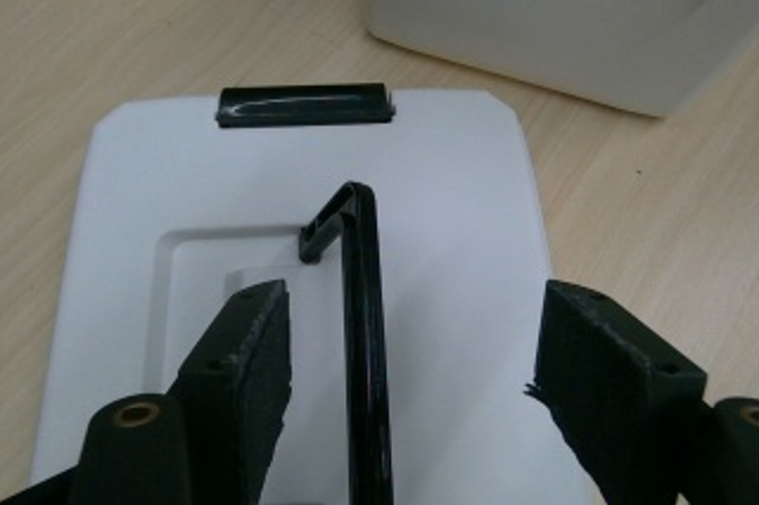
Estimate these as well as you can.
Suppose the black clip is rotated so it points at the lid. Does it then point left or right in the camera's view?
right
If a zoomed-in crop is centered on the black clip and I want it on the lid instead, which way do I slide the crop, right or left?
right
